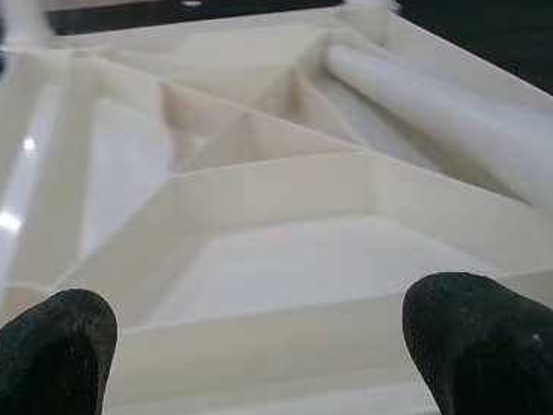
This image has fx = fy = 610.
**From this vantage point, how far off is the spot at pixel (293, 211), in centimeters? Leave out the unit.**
31.7

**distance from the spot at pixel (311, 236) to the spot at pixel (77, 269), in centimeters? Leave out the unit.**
11.7

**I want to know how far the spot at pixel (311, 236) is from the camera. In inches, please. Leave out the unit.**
12.0

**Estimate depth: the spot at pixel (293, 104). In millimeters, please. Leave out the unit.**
423

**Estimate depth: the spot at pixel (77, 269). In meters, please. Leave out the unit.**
0.241

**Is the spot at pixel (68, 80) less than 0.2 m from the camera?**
No.

